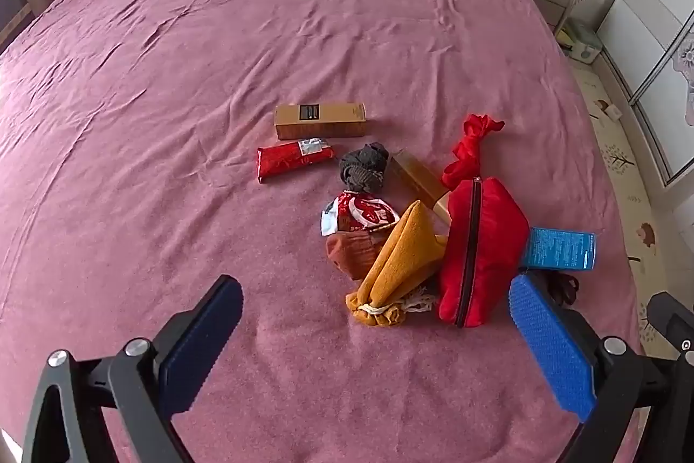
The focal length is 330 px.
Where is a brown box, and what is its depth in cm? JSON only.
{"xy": [320, 119], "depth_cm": 44.5}
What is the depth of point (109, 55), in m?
0.534
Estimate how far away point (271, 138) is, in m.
0.463
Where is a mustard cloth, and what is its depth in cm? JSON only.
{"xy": [402, 266], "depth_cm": 30.1}
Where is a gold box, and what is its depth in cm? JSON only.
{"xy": [420, 177], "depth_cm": 42.6}
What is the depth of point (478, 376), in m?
0.318
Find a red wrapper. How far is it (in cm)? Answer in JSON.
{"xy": [294, 159], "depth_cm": 42.6}
